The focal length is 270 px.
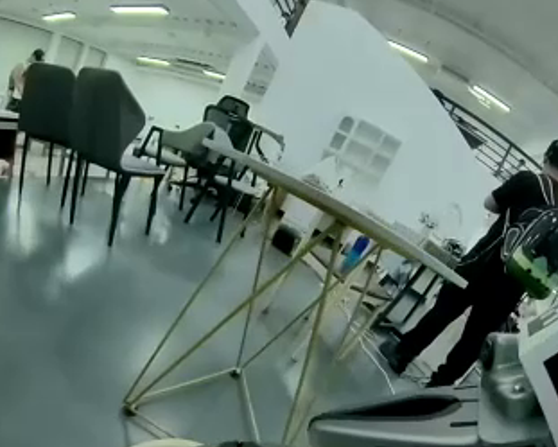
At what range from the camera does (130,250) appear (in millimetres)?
1356

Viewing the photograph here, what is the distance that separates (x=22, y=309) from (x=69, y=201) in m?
1.211

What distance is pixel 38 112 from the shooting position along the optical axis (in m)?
1.216

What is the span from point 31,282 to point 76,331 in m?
0.335

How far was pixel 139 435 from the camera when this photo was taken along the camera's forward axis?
47.8 centimetres

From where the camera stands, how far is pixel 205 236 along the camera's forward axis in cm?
211.6

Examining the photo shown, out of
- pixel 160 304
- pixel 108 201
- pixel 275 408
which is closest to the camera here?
pixel 275 408

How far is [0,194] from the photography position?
1287mm

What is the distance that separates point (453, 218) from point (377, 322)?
2968 mm

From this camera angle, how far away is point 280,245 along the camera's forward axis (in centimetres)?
279.8

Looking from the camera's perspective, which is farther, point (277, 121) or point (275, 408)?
point (277, 121)

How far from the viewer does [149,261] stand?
1351 millimetres

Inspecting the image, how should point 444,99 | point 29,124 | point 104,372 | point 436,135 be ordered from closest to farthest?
1. point 104,372
2. point 29,124
3. point 436,135
4. point 444,99

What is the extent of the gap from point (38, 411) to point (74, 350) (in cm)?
23.8

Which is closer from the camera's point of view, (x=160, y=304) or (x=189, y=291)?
(x=160, y=304)

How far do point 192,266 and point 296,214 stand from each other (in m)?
2.914

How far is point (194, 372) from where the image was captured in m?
0.780

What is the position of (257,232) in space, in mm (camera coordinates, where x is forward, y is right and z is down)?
(2966, -228, 91)

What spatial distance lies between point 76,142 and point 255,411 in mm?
1481

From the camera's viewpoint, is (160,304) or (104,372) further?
(160,304)

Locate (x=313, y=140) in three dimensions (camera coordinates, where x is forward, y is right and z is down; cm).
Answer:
(453.2, 54.8, -132.3)

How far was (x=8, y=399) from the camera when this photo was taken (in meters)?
0.370

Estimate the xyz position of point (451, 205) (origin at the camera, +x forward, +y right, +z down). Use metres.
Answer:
(4.125, 2.672, -0.398)
